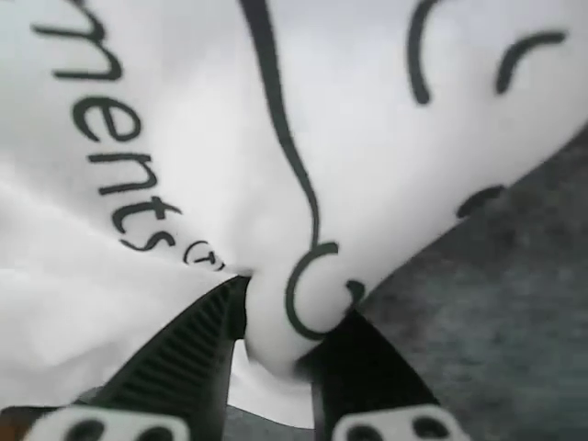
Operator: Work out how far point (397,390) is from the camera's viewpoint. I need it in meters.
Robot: Approximately 0.085 m.
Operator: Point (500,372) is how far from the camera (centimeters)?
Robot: I'd estimate 14.9 cm.
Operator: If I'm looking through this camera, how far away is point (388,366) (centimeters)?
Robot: 9.3 cm or so.
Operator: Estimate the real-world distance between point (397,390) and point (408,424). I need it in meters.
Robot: Approximately 0.011 m.
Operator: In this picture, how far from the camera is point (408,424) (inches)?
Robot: The camera is 3.0 in from point (408,424).
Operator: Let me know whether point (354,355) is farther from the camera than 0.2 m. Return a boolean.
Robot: false
